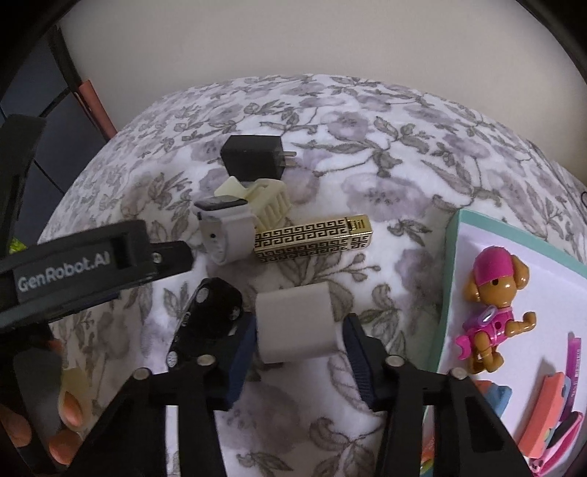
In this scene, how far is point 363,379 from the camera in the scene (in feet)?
0.254

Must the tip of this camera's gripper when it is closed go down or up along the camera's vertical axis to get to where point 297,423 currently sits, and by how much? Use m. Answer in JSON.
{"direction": "down", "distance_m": 0.064}

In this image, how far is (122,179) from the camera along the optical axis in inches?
10.93

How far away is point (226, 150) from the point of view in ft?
0.578

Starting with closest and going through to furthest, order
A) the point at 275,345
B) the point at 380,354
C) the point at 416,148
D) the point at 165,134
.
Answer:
the point at 380,354, the point at 275,345, the point at 416,148, the point at 165,134

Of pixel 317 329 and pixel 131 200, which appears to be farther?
pixel 131 200

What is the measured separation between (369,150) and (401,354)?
0.187 meters

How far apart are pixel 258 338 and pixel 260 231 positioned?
0.248ft

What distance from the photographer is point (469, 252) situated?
0.136 meters

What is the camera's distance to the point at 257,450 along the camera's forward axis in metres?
0.104

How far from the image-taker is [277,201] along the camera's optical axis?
0.161 m

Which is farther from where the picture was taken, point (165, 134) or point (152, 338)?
point (165, 134)

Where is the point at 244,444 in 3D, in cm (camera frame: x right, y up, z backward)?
(-3.4, -12.0, -10.6)

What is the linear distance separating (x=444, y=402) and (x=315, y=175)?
193 mm

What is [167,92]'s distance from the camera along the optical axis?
53.1 centimetres

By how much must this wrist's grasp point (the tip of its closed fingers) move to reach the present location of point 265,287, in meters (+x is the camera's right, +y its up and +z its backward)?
(-0.024, 0.017, -0.026)

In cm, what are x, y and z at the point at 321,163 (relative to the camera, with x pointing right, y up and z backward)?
(2.3, 9.1, -20.2)

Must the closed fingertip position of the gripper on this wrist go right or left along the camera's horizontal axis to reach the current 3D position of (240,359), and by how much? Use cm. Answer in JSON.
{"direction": "left", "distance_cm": 2.5}

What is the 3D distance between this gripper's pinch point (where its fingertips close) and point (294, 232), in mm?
57

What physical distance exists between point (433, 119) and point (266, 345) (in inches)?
13.04

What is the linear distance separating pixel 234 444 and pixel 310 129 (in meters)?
0.307

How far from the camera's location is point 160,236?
196mm

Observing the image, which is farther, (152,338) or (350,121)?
(350,121)

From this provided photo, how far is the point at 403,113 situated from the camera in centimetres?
23.4

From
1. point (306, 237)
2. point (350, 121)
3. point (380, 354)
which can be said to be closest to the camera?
point (380, 354)

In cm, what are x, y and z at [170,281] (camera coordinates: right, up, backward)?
(-10.8, -2.0, -17.0)

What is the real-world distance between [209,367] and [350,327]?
0.221 ft
